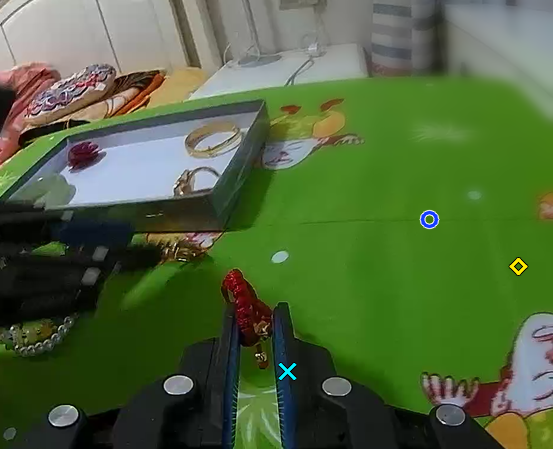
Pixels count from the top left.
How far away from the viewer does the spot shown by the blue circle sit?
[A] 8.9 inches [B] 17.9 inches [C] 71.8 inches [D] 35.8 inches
A
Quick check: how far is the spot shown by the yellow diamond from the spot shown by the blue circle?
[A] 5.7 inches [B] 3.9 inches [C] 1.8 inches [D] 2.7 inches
D
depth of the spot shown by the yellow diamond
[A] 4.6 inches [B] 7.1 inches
B
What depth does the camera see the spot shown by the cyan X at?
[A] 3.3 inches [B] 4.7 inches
A
